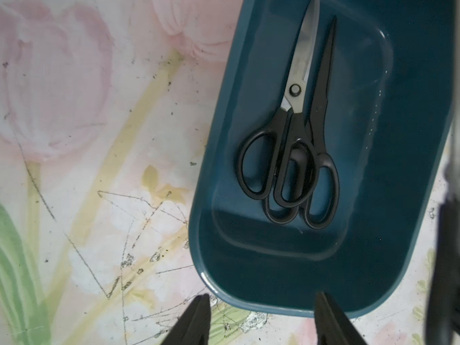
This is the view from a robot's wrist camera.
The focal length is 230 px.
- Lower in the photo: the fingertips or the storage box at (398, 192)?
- The fingertips.
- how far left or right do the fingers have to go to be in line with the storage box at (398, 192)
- Right: 4.6 in.
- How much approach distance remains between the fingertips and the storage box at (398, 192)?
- 4.3 in.
